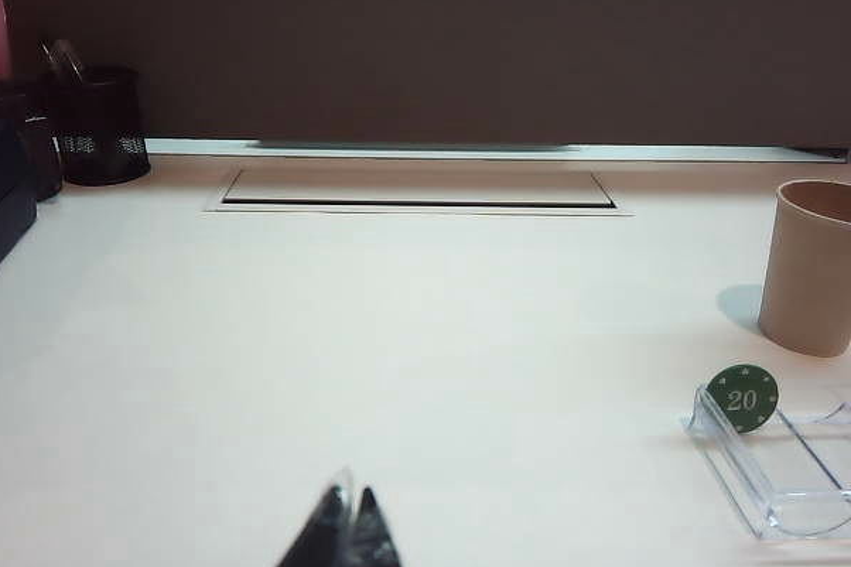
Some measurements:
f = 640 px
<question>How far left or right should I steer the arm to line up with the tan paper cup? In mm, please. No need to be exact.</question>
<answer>Right by 245 mm.</answer>
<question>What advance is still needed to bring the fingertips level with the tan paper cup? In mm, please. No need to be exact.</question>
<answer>263 mm.</answer>
